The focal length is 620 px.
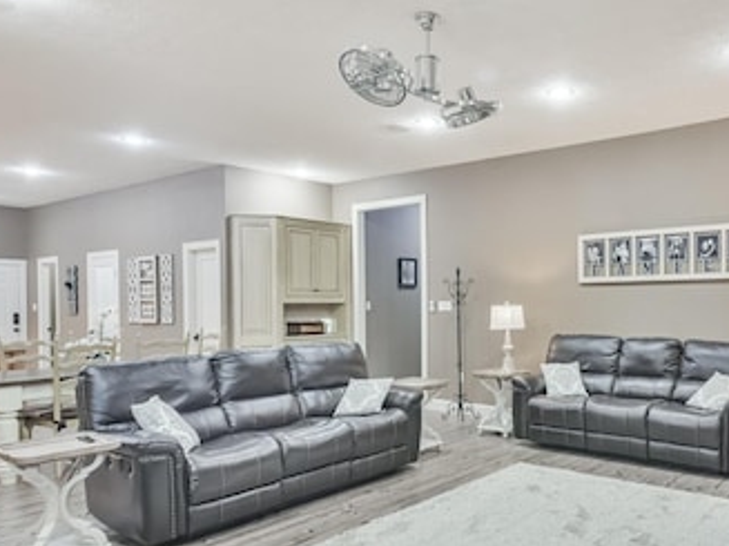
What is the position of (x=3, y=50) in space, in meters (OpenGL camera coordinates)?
(-2.10, 1.33, -4.46)

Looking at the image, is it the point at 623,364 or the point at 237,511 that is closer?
the point at 237,511

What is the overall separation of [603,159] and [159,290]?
5.70 meters

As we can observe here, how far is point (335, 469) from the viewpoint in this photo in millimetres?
4144

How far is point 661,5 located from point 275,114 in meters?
3.31

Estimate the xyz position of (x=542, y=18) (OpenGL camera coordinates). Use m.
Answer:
(1.00, 1.40, -3.36)

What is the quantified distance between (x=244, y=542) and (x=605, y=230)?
13.7ft

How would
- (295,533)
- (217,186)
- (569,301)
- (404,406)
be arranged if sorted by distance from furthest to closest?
1. (217,186)
2. (569,301)
3. (404,406)
4. (295,533)

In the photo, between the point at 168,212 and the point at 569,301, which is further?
the point at 168,212

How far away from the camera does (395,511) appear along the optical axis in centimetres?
372

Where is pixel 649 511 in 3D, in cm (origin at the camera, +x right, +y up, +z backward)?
(171, -144, -334)

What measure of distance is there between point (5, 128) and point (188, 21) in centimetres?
338

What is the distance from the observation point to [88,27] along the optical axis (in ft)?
13.1

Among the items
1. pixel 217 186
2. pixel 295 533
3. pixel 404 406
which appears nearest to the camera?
pixel 295 533

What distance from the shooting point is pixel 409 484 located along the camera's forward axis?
4.27 metres

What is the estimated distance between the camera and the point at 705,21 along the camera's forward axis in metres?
3.21

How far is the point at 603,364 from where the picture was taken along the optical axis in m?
5.29

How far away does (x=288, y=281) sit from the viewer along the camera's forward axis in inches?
299

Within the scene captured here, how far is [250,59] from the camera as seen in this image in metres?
4.30

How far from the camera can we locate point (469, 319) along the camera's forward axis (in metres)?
6.93

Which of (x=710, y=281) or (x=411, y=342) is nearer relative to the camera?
(x=710, y=281)

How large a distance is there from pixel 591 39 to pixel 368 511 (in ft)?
10.3

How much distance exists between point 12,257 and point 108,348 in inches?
247
